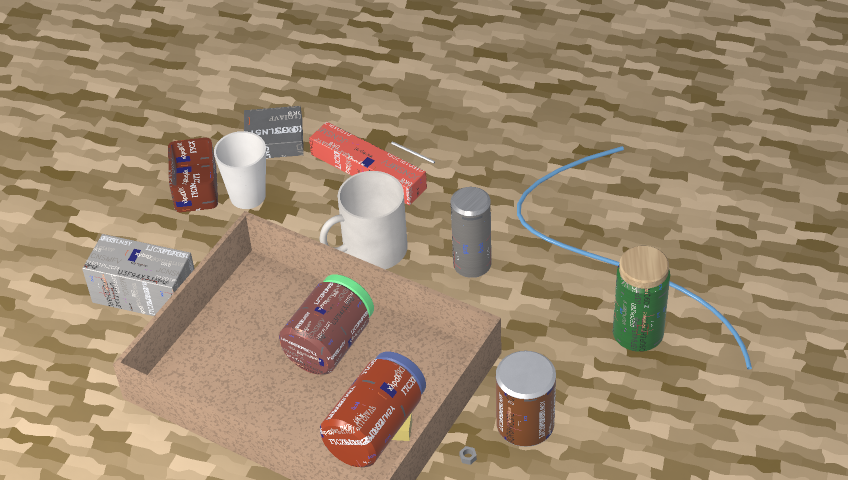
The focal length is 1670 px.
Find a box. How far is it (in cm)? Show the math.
Location: (365, 158)
Endpoints: (313, 134), (423, 191)
Size in the image = sqrt((423 - 313)^2 + (191 - 134)^2) = 124 px
Actual size: about 18.7 cm
Depth = focal length * actual size / size in the image = 1670 * 18.7 / 124 = 251.8 cm
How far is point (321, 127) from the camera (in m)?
2.454
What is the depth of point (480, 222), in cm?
221.4
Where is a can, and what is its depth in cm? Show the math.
Location: (525, 398)
Endpoints: (526, 351), (526, 446)
Size in the image = 446 - 351 = 95 px
Actual size: about 12.5 cm
Depth = focal length * actual size / size in the image = 1670 * 12.5 / 95 = 219.7 cm
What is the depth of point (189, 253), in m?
2.251
